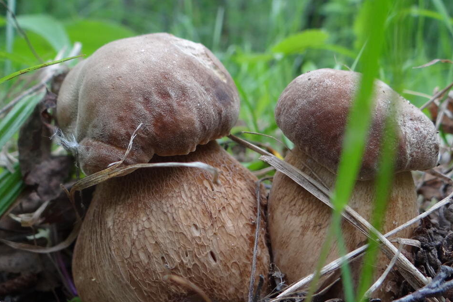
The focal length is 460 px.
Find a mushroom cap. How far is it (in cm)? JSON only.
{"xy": [145, 98], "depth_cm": 14.5}
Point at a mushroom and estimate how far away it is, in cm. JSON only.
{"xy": [158, 196], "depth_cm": 15.8}
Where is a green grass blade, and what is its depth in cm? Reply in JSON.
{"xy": [441, 11], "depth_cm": 23.7}
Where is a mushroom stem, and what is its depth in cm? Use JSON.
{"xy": [168, 244], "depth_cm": 15.2}
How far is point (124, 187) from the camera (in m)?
0.16
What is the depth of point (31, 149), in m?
0.19
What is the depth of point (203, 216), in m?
0.16
